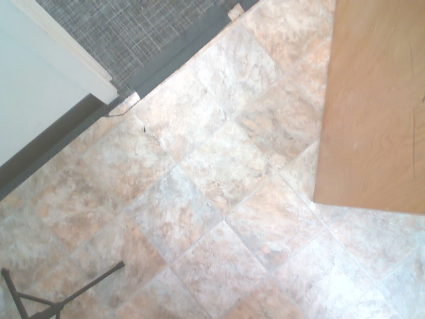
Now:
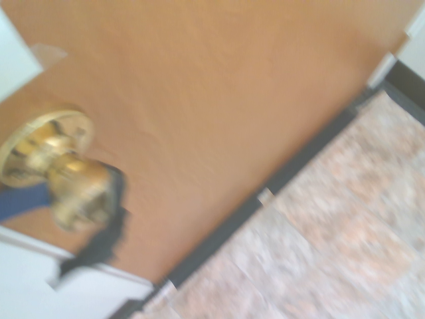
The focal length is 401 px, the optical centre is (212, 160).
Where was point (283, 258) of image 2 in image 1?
[246, 75]
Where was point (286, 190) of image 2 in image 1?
[258, 7]
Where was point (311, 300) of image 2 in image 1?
[268, 114]
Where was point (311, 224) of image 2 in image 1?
[278, 43]
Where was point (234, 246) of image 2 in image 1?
[198, 61]
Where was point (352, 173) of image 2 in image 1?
out of view
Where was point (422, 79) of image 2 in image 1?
out of view
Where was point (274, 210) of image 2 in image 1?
[243, 26]
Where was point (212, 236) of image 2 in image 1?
[177, 51]
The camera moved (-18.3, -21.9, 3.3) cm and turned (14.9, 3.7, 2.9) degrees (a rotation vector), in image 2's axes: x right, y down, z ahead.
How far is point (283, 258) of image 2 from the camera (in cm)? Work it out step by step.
In image 1: (246, 75)
Lens distortion: small
Corrected for the turn = (246, 75) rotated by (-14.9, -3.7, -2.9) degrees = (218, 180)
Shift in y = 180 - 258 = -78 px
Pixels from centre = 180 - 160 = 20 px
Depth = (focal length * move down - pixels from centre * move ahead) / shift = (401 * (-21.9) - 20 * 3.3) / (-78) = (-8781.9 - 66) / (-78) = -8847.9 / (-78) = 113.4 cm
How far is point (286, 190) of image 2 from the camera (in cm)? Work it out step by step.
In image 1: (258, 7)
Lens distortion: small
Corrected for the turn = (258, 7) rotated by (-14.9, -3.7, -2.9) degrees = (225, 117)
Shift in y = 117 - 190 = -73 px
Pixels from centre = 117 - 160 = -43 px
Depth = (focal length * move down - pixels from centre * move ahead) / shift = (401 * (-21.9) - (-43) * 3.3) / (-73) = (-8781.9 - (-141.9)) / (-73) = -8640 / (-73) = 118.4 cm
